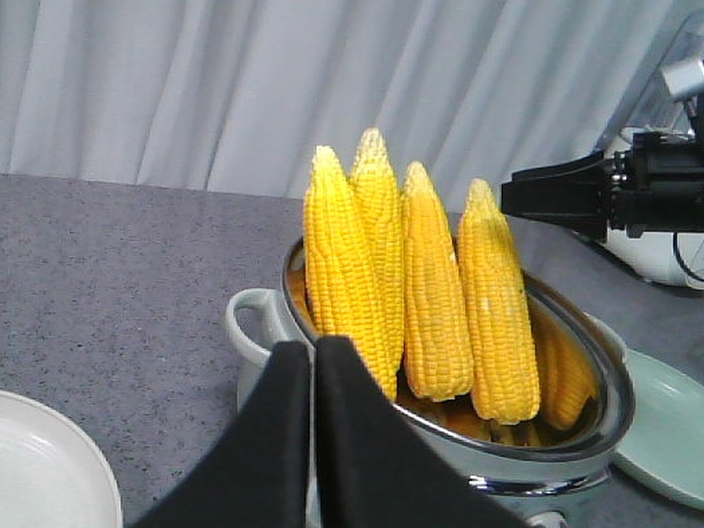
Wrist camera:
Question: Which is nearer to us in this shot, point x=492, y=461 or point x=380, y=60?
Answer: point x=492, y=461

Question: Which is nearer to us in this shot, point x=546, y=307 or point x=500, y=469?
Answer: point x=500, y=469

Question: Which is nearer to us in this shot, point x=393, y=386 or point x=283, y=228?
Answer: point x=393, y=386

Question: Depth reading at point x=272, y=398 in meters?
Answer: 0.094m

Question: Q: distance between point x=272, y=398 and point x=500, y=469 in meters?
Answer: 0.289m

